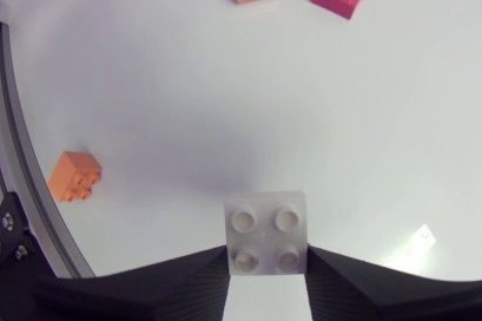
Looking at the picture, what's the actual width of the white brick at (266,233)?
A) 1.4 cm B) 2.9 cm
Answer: B
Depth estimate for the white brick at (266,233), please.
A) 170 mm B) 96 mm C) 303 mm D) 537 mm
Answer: B
